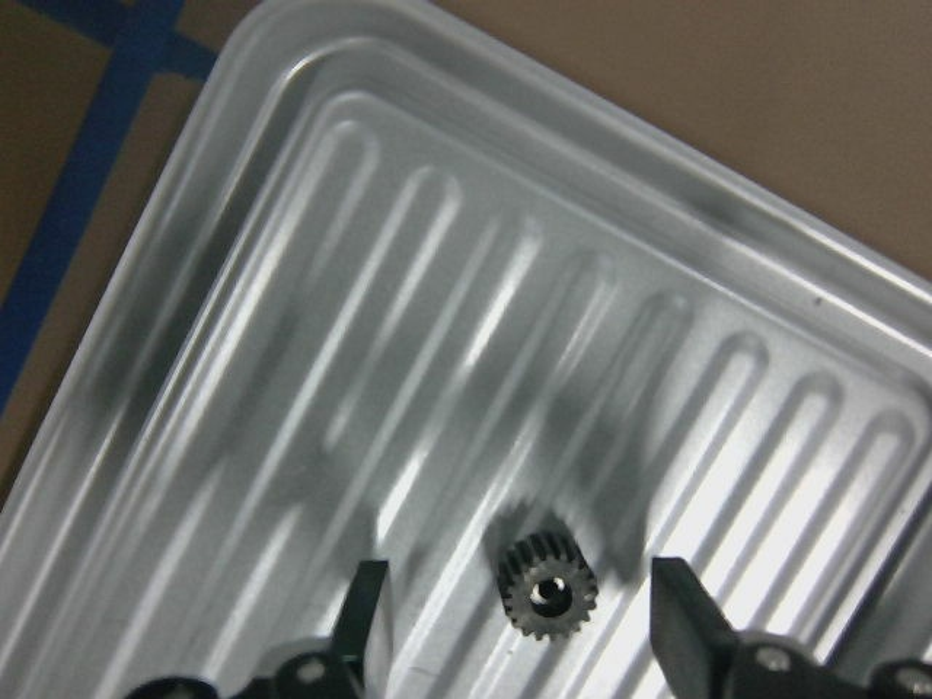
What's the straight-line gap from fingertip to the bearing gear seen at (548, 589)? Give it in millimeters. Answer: 10 mm
